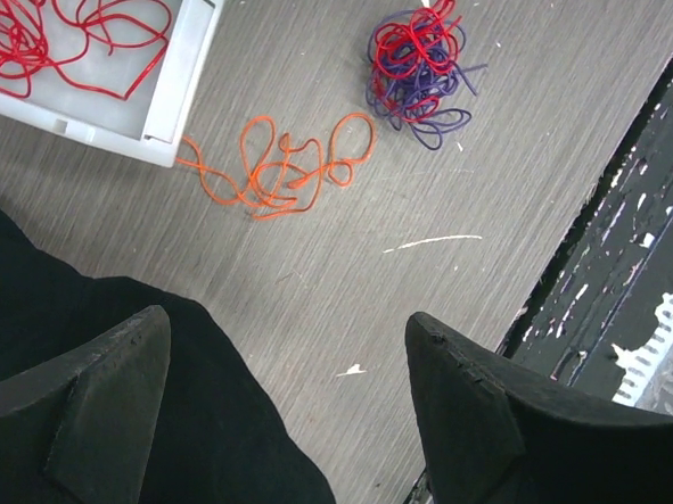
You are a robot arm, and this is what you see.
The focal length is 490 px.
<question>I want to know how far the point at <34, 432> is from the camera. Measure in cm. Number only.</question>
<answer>6.8</answer>
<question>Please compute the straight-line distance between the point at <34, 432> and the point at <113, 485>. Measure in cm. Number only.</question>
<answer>3.8</answer>
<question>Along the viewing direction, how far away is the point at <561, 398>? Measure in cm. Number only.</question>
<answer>8.2</answer>
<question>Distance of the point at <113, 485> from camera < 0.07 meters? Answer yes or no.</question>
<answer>no</answer>
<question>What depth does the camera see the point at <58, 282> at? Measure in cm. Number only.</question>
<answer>23.1</answer>
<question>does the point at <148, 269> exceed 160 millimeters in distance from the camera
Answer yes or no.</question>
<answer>yes</answer>
